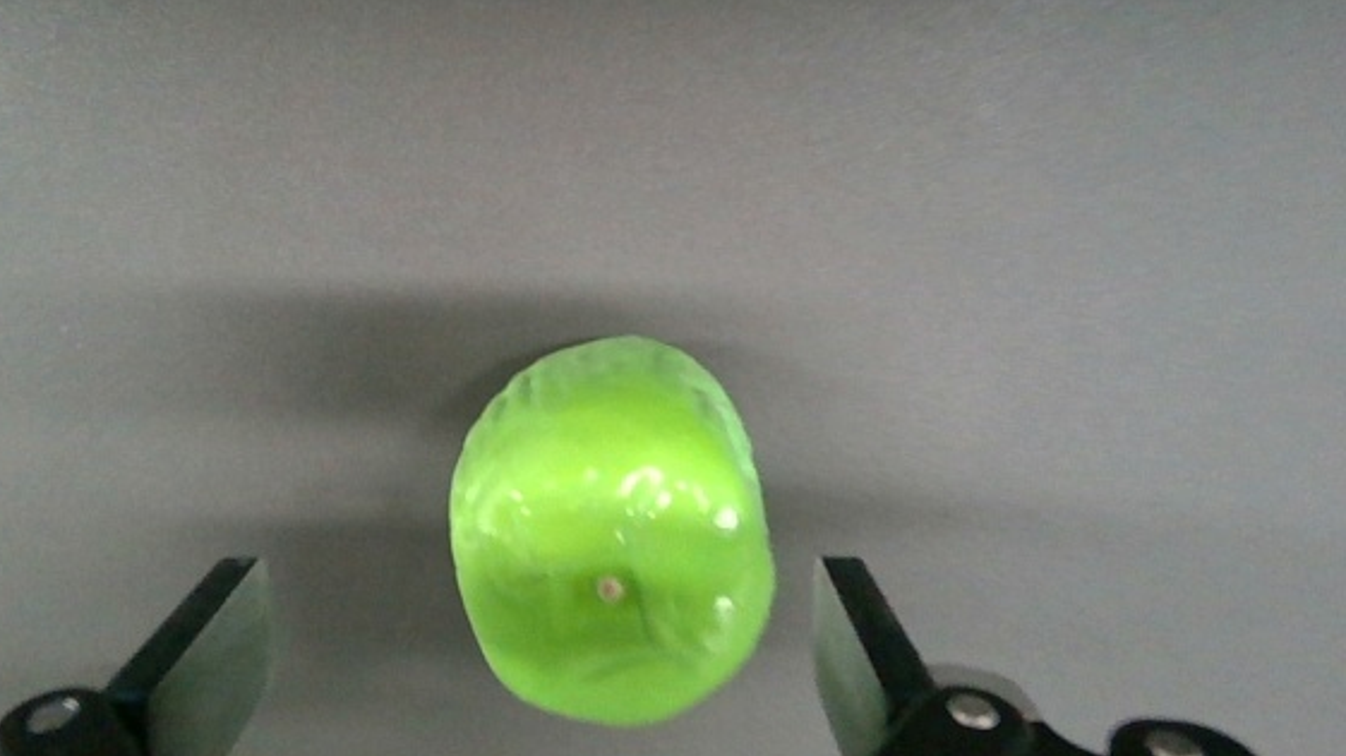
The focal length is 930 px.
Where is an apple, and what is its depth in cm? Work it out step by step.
Location: (610, 529)
Edges: (455, 565), (764, 504)
Span in pixels = √((764 − 455)² + (565 − 504)²) = 315 px
True span ≈ 5.6 cm
Depth = focal length × true span ÷ span in pixels = 930 × 5.6 ÷ 315 = 16.5 cm
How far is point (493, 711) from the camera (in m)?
0.231
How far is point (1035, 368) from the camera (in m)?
0.219
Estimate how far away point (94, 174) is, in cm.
22.6
